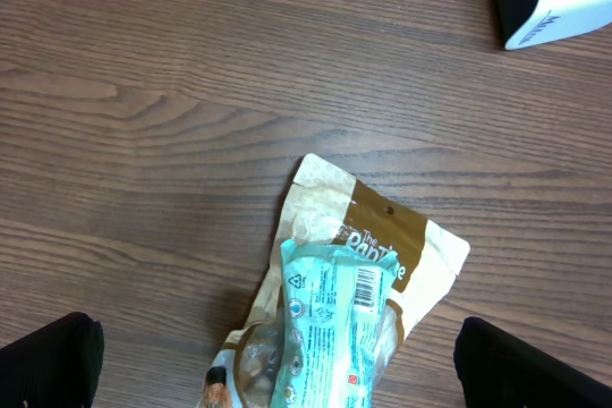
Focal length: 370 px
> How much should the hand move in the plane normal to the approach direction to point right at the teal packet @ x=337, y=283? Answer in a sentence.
Aligning the claw with the teal packet @ x=337, y=283 in the gripper's own frame takes 4.3 cm to the right and 8.2 cm down.
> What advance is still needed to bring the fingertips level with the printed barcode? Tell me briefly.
Roughly 12.8 cm ahead of the tips.
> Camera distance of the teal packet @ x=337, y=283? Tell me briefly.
24.3 cm.
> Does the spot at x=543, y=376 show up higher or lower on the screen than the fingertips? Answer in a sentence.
The spot at x=543, y=376 is lower in the image.
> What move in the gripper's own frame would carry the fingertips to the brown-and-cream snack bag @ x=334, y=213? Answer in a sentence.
Shift 4.5 cm to the right, 4.8 cm down and 16.2 cm forward.
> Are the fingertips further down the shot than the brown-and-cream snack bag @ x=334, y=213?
Yes.
